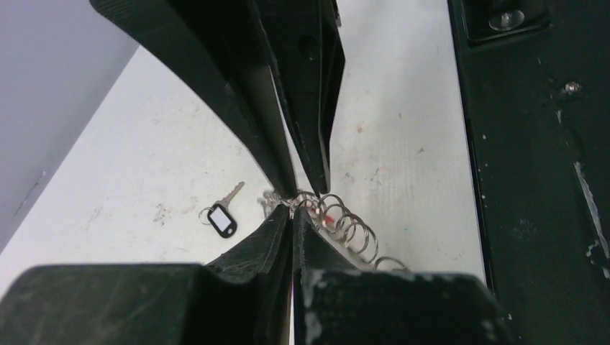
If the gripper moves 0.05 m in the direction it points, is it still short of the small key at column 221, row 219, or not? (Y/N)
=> Y
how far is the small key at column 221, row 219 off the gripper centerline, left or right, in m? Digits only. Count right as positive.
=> -0.085
